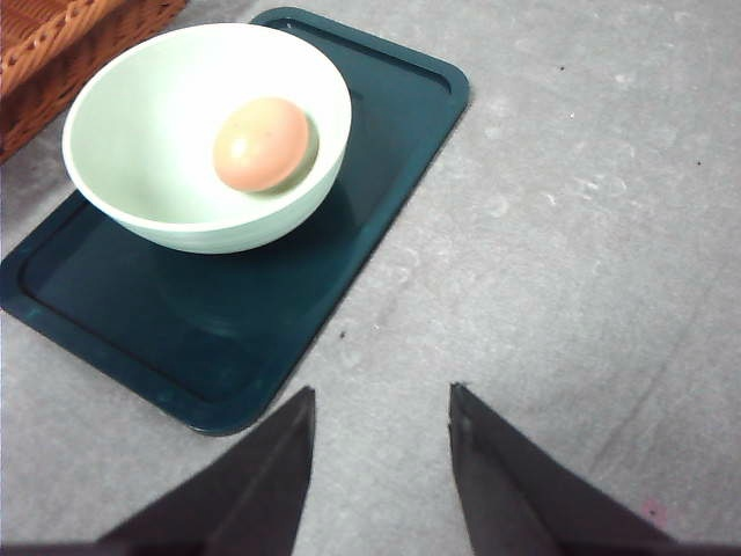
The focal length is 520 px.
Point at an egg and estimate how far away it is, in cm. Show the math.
Location: (261, 144)
Endpoints: (220, 179), (301, 110)
Size in the image = sqrt((301 - 220)^2 + (179 - 110)^2) = 106 px
Actual size ≈ 5.6 cm
Distance = focal length * actual size / size in the image = 520 * 5.6 / 106 = 27.5 cm
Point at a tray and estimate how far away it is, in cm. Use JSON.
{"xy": [347, 231], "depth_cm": 28.6}
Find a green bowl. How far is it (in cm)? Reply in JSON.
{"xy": [174, 174], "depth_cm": 28.5}
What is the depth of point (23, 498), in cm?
22.3
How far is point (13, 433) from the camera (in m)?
0.235
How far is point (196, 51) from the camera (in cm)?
28.0
